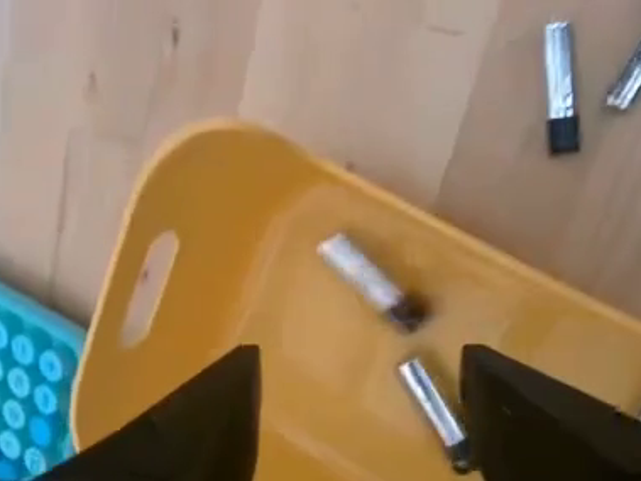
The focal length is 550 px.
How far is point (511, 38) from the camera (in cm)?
19.4
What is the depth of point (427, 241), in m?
0.215
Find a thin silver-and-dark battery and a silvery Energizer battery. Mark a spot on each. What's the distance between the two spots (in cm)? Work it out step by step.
Thin silver-and-dark battery: pixel (416, 378), depth: about 22.0 cm
Silvery Energizer battery: pixel (564, 122), depth: about 18.7 cm
Gap in the image plane: about 10.3 cm
Depth gap = 22.0 - 18.7 = 3.3 cm
Distance = sqrt(gap in the image plane^2 + depth gap^2) = sqrt(10.3^2 + 3.3^2) = 10.8 cm
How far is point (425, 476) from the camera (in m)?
0.231
